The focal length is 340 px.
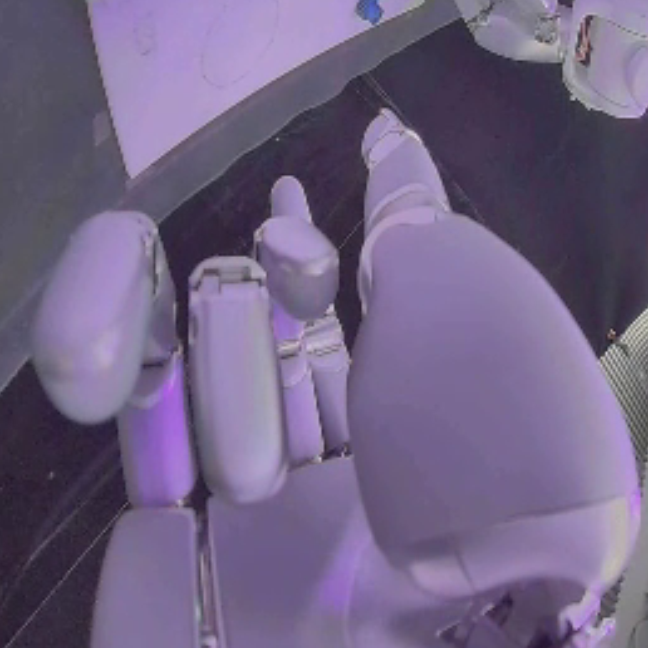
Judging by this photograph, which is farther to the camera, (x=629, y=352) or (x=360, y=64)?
(x=629, y=352)

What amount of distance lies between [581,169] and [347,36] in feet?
2.969

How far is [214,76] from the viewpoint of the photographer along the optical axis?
194 mm

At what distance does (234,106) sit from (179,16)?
0.345ft

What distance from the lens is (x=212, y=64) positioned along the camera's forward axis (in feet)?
0.601

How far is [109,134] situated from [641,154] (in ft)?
3.995

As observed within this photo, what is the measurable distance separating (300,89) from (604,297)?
1181mm

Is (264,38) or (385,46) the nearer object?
(264,38)

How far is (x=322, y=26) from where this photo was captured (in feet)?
0.789

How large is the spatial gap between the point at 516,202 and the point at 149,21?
1.044 meters

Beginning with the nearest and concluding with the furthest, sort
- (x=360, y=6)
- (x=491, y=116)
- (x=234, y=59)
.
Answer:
(x=234, y=59), (x=360, y=6), (x=491, y=116)

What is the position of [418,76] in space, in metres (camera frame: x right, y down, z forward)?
(0.266, -0.582, 0.855)

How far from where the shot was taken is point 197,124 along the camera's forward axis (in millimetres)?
216

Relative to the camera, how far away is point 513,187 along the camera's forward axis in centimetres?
88.2

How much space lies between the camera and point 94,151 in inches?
6.43

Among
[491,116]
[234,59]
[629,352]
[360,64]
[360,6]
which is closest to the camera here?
[234,59]

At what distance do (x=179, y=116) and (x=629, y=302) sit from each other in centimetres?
136.2

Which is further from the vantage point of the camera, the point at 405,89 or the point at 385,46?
the point at 405,89

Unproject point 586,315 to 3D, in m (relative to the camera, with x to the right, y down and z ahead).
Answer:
(0.925, 0.008, 0.973)

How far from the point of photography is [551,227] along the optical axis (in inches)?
34.93

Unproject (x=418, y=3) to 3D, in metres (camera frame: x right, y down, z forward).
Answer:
(0.111, -0.328, 0.340)

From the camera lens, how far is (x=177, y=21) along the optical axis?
0.455 feet

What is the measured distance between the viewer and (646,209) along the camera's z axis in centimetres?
72.1
